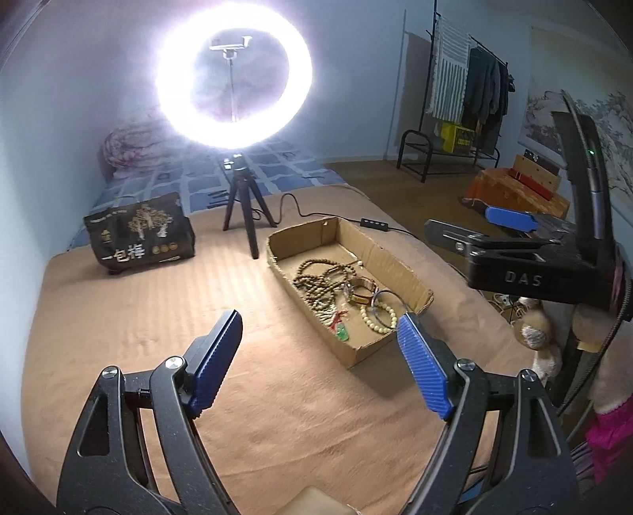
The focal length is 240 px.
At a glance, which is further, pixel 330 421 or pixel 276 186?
pixel 276 186

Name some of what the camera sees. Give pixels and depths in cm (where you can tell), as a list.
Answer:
- shallow cardboard box (399, 273): 39.5 cm
- red cord (338, 319)

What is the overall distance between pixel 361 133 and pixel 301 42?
180.6cm

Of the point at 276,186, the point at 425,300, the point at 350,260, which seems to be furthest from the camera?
the point at 276,186

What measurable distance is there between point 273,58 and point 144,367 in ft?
1.702

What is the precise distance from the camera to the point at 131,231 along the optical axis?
0.377 meters

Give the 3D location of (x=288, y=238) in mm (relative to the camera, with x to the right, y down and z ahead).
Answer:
(-53, -22, 451)

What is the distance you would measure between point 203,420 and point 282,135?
1.763 meters

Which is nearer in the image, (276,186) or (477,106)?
(276,186)

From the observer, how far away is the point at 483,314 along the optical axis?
0.381 meters

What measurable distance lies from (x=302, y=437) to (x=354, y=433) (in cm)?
6.3

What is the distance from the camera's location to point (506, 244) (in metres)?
0.106

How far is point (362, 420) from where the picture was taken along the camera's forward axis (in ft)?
0.803

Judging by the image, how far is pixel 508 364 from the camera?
291 millimetres

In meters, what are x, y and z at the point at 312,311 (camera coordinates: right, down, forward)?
(-0.006, 0.079, 0.305)

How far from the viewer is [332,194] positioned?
0.720 meters

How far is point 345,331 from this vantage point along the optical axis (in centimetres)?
34.0

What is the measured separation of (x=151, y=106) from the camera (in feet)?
2.594
